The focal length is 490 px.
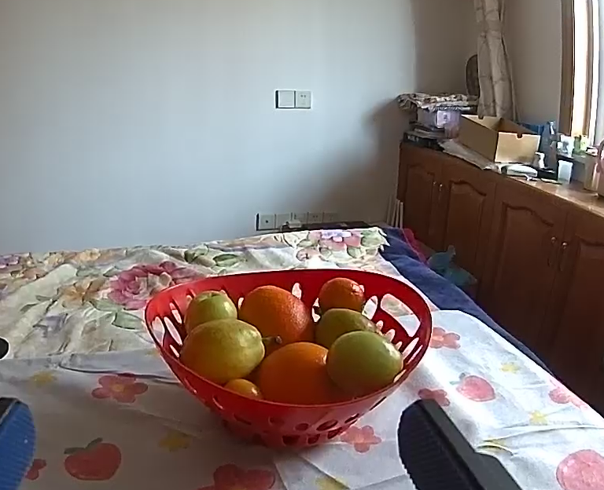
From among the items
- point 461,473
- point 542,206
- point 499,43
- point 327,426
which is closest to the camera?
point 461,473

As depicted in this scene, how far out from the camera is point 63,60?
70.73 inches

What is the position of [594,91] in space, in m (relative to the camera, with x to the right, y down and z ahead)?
(1.297, -0.666, 1.743)

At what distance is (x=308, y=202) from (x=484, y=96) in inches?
40.11

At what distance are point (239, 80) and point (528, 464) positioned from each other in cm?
201.9

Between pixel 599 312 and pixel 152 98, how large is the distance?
1937mm

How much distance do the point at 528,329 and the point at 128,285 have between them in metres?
1.404

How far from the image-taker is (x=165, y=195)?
216.1 centimetres

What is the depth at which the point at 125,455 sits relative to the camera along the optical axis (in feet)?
1.143

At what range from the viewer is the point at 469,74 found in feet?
7.725

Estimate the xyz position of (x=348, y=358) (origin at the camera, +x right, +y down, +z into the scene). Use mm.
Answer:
(34, 80, 339)

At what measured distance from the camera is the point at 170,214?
2200 mm

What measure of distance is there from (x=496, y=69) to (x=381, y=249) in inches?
44.78

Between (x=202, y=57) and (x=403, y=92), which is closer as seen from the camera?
(x=202, y=57)

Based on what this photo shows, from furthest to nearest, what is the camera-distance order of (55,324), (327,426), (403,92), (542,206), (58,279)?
1. (403,92)
2. (542,206)
3. (58,279)
4. (55,324)
5. (327,426)

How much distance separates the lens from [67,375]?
43.8 centimetres

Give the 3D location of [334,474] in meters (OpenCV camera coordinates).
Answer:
(0.031, 0.180, 0.351)

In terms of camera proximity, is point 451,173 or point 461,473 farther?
point 451,173

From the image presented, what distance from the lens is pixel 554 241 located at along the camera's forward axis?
151.2 centimetres

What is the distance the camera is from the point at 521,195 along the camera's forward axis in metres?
1.653

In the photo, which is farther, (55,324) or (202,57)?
(202,57)

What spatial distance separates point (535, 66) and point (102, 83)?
6.349 ft

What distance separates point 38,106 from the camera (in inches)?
71.86
